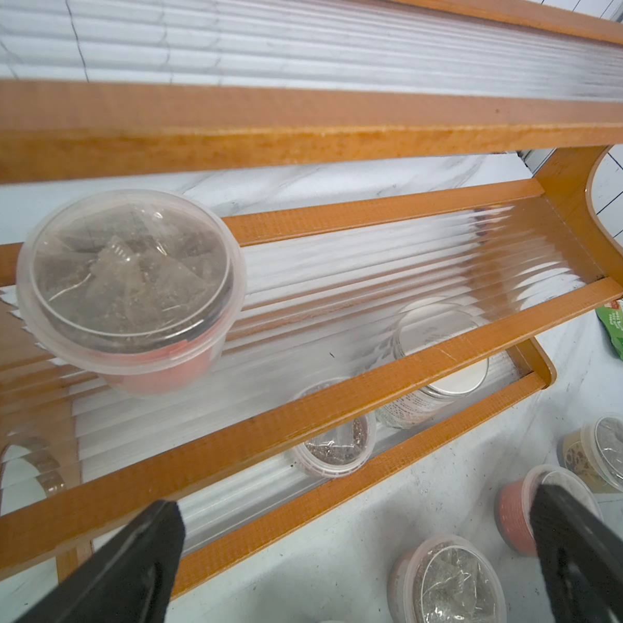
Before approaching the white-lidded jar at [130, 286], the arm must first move 8 cm to the left and 4 cm up.
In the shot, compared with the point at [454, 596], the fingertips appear higher.
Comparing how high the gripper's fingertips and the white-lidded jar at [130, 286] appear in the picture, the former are lower.
